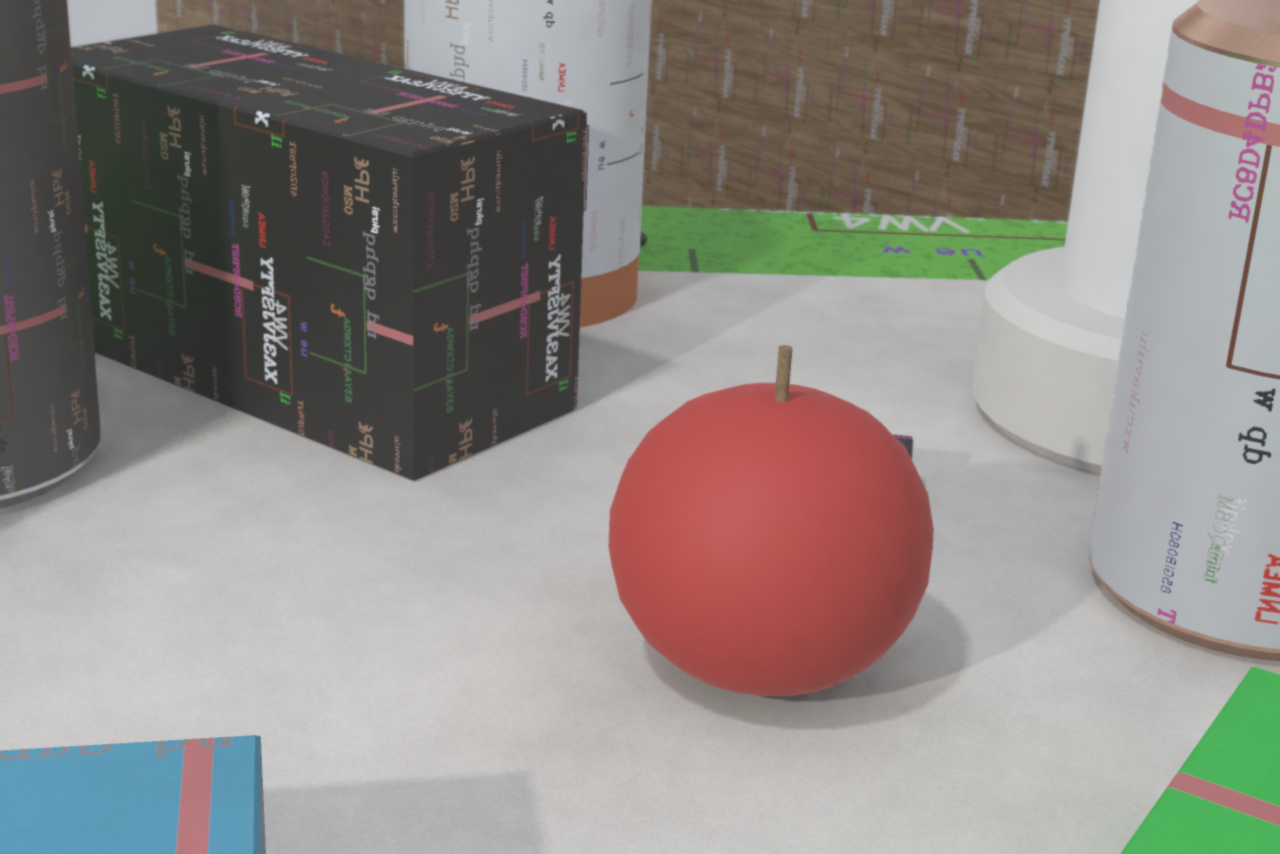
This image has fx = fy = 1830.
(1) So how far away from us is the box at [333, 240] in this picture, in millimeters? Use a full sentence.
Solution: In this image, the depth of the box at [333, 240] is roughly 415 millimeters.
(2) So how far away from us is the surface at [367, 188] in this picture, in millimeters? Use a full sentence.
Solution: In this image, the depth of the surface at [367, 188] is roughly 403 millimeters.
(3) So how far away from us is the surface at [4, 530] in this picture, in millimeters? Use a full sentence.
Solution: In this image, the depth of the surface at [4, 530] is roughly 391 millimeters.
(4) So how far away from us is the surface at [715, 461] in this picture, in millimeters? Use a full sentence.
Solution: In this image, the depth of the surface at [715, 461] is roughly 319 millimeters.
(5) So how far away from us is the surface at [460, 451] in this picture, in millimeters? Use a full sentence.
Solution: In this image, the depth of the surface at [460, 451] is roughly 433 millimeters.
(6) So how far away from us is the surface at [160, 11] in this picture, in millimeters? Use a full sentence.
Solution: In this image, the depth of the surface at [160, 11] is roughly 5128 millimeters.
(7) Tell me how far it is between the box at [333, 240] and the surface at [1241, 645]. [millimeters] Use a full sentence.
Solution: From the box at [333, 240] to the surface at [1241, 645] it is 214 millimeters.
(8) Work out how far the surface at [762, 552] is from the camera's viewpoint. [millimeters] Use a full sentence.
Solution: The distance between the camera and the surface at [762, 552] comes out to 312 millimeters.
